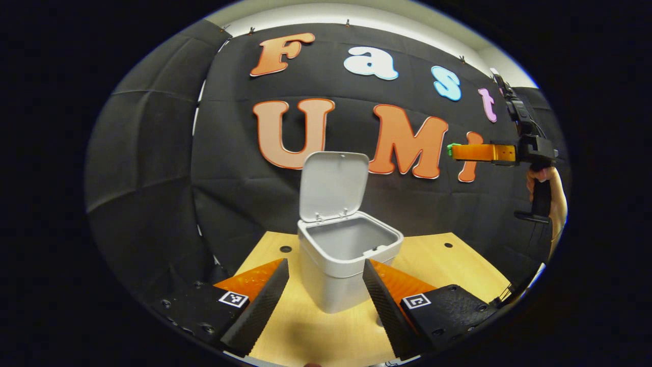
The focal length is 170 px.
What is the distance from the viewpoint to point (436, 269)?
19.61 inches

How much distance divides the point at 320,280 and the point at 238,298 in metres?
0.306

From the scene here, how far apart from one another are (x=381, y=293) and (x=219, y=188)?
747 millimetres

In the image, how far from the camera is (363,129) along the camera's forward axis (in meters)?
0.578

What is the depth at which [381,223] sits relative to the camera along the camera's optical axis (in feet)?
1.432

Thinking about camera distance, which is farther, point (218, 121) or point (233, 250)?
point (233, 250)

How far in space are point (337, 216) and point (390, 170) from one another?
0.326m

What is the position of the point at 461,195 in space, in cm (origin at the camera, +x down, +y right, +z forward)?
(4.7, 75.8, 68.4)

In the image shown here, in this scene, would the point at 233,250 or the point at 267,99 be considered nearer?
the point at 267,99

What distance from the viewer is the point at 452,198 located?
69.0cm

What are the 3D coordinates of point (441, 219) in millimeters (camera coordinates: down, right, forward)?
(200, 652, 737)

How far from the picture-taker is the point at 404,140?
58.4 cm

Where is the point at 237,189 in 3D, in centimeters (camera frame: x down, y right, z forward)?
(0.9, -40.0, 65.5)

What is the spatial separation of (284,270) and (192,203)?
72.1cm

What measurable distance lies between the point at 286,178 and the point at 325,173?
0.324m

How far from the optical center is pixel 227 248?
726 mm

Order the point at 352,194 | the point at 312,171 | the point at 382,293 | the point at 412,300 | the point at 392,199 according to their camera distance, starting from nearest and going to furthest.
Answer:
the point at 412,300, the point at 382,293, the point at 312,171, the point at 352,194, the point at 392,199

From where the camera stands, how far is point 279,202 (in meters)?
0.727

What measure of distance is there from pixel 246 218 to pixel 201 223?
0.835 ft

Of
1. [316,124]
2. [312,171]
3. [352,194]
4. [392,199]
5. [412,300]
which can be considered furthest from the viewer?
[392,199]

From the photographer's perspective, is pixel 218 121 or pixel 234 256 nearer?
pixel 218 121

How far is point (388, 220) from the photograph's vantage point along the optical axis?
735mm

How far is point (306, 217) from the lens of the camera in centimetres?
43.8
